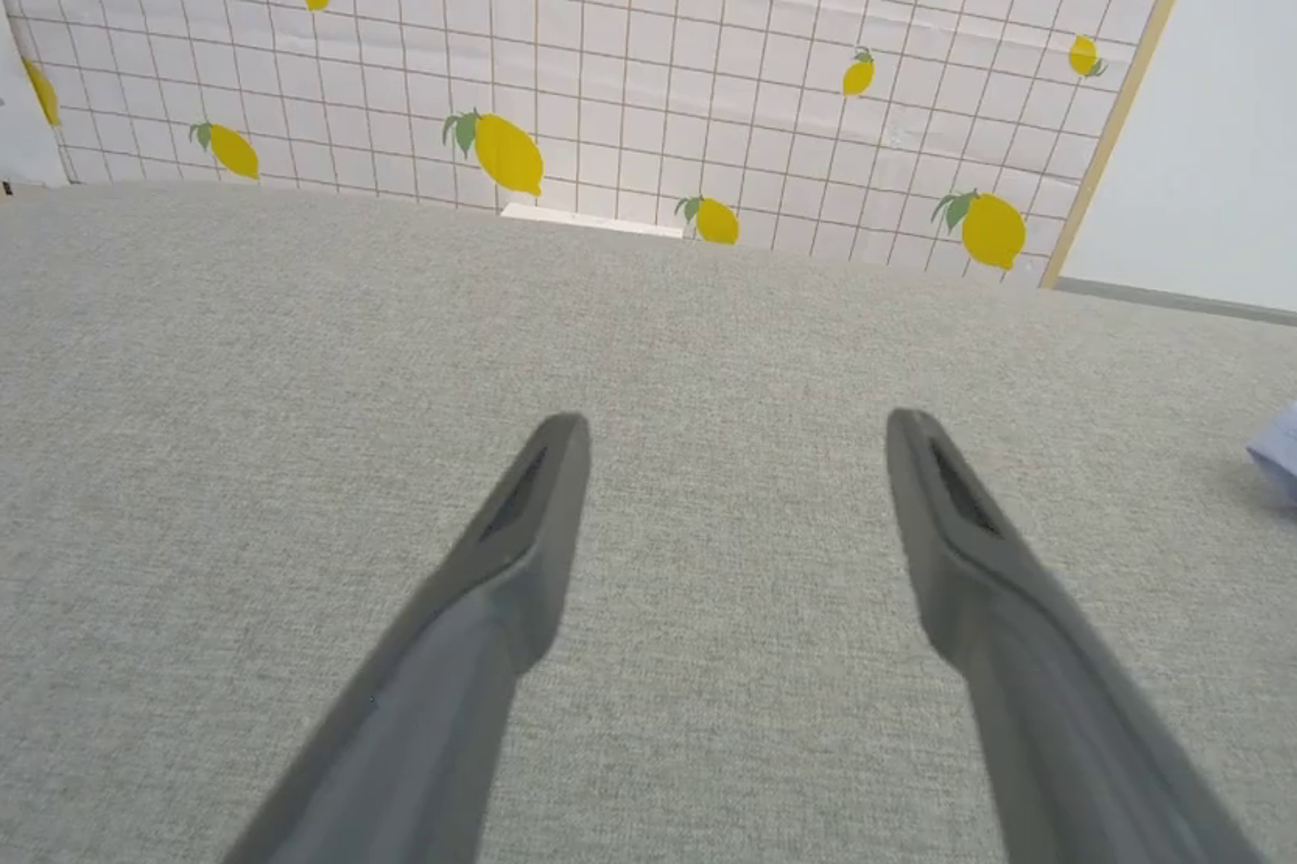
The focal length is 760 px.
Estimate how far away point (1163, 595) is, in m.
0.230
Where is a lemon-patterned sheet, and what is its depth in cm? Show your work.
Pixel: (590, 22)
Edge pixels: (41, 67), (1145, 67)
Size in the image = 1145 - 41 = 1104 px
Physical size ≈ 121.2 cm
Distance = focal length × physical size / size in the image = 760 × 121.2 / 1104 = 83.4 cm
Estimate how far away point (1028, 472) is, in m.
0.269
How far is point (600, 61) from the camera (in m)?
0.808
